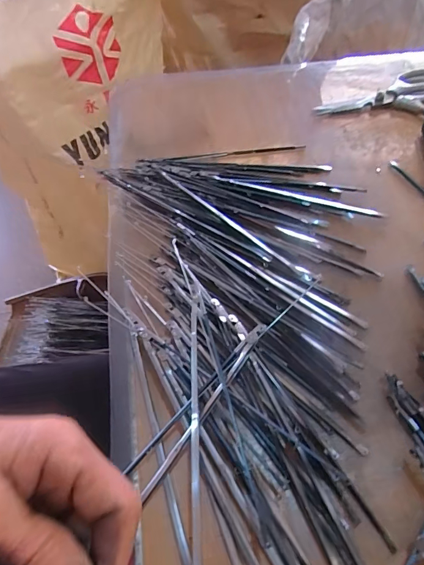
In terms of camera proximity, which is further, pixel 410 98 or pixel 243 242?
pixel 410 98

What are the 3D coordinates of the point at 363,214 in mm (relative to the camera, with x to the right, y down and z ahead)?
(142, -62, 361)

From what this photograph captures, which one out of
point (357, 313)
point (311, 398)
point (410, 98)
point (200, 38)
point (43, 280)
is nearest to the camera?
point (311, 398)

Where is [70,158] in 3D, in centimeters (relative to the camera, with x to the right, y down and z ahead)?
(-26.5, -23.0, 73.8)

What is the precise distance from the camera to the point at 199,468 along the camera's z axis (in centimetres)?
22.4

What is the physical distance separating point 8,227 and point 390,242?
1224 mm

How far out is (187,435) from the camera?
230mm

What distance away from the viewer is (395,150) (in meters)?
0.422

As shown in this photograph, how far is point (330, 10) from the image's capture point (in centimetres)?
74.4

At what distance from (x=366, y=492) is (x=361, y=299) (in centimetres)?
14.5

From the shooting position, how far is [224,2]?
778 millimetres

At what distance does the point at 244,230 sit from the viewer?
345 mm

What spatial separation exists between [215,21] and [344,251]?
0.691 m

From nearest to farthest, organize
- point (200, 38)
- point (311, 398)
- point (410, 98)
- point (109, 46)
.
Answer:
point (311, 398)
point (410, 98)
point (109, 46)
point (200, 38)

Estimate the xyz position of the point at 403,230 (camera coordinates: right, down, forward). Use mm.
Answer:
(175, -46, 351)

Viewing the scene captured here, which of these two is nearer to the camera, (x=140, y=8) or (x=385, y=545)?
(x=385, y=545)

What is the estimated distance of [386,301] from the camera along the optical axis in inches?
12.02

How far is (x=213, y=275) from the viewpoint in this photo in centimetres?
31.5

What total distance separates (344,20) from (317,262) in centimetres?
71.6

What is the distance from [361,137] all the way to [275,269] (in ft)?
0.731

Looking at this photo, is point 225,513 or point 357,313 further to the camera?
point 357,313

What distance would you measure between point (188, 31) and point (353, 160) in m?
0.596

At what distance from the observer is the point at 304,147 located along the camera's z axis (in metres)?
0.430
